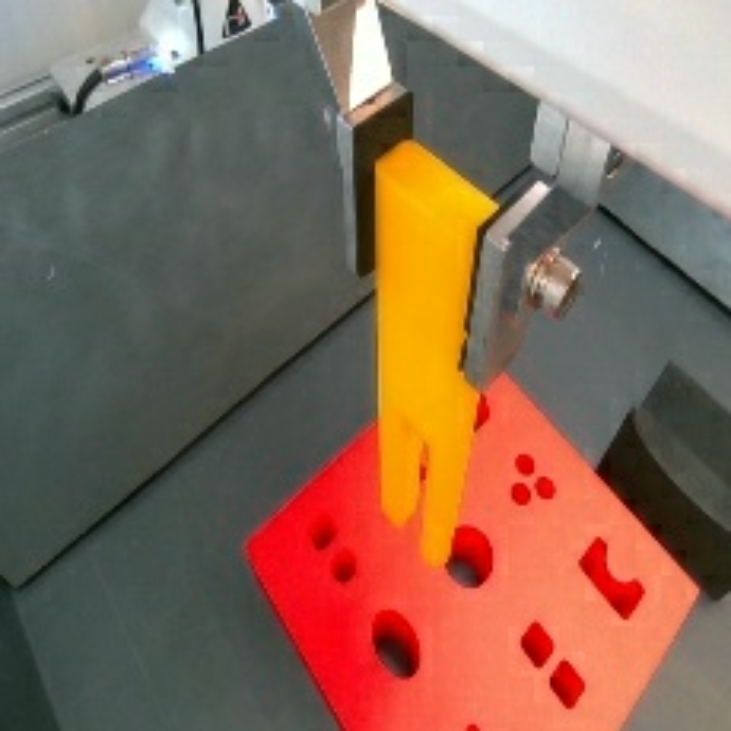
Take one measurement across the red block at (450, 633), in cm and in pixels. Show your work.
Real size ≈ 22.9 cm
Opposite edges: (344, 729), (609, 491)
Size in the image = sqrt((609 - 344)^2 + (729 - 491)^2) = 356 px
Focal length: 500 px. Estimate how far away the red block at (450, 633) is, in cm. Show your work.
Depth = focal length * real size / size in the image = 500 * 22.9 / 356 = 32.2 cm
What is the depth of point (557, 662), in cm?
32.2
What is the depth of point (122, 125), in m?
0.381
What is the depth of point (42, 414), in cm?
36.9
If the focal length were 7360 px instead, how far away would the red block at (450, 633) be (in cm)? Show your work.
Depth = focal length * real size / size in the image = 7360 * 22.9 / 356 = 473.4 cm
